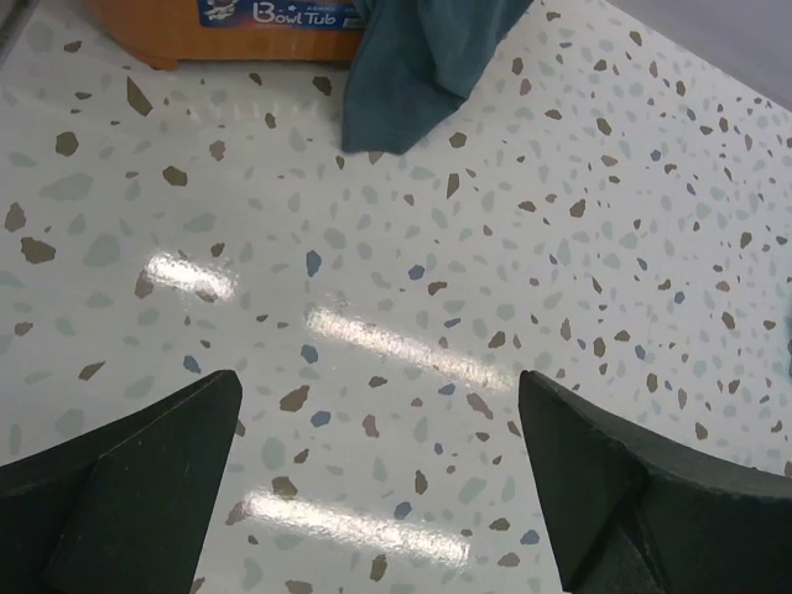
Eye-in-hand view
**Estimate the straight-line distance from the gripper tips to the orange basket seen at (168, 31).
1: 1110 mm
2: 312 mm
3: 476 mm
4: 727 mm**
2

